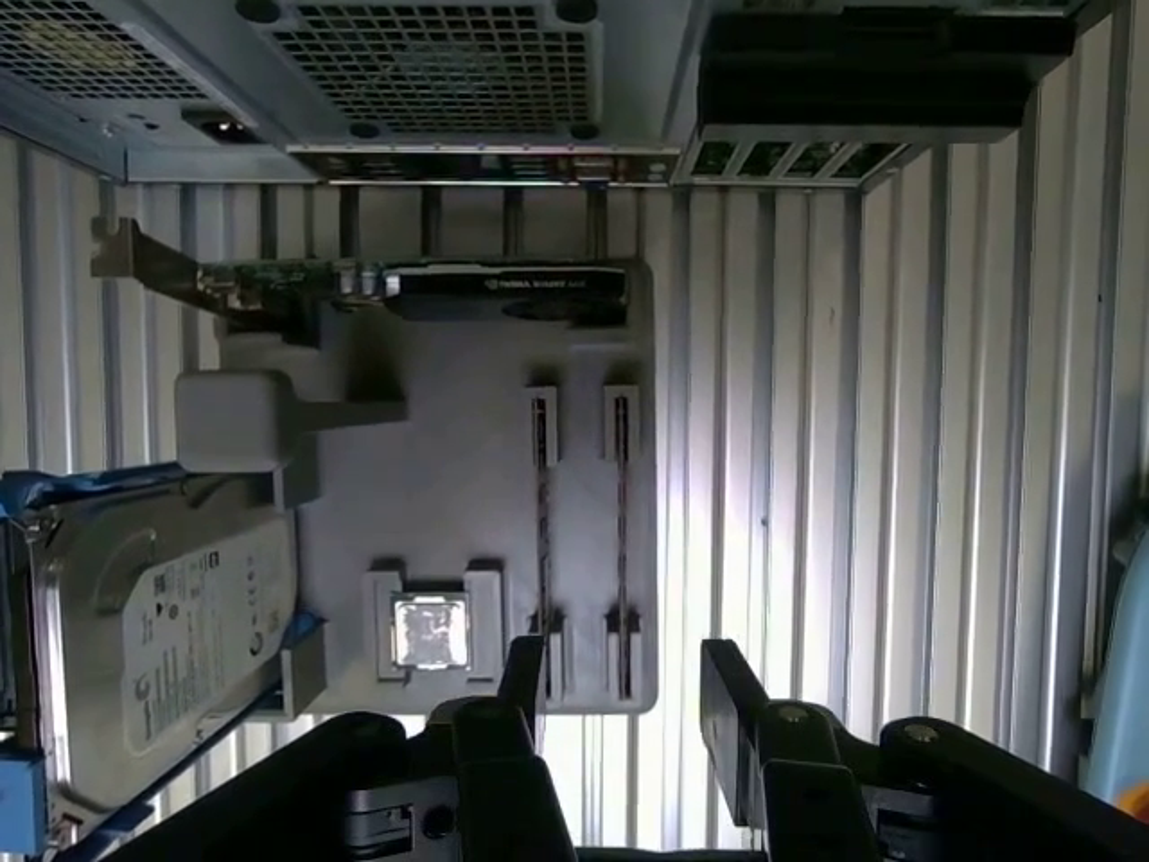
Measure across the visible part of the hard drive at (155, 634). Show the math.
Real size: about 9.8 cm
Endpoints: (145, 488), (166, 773)
Size in the image = sqrt((166 - 145)^2 + (773 - 488)^2) = 286 px
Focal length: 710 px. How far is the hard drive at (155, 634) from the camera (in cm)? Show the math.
Depth = focal length * real size / size in the image = 710 * 9.8 / 286 = 24.3 cm
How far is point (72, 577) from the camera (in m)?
0.201
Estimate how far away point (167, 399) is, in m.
0.343
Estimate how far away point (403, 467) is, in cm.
33.5
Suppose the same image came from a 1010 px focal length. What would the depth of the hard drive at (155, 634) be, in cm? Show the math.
Depth = focal length * real size / size in the image = 1010 * 9.8 / 286 = 34.6 cm
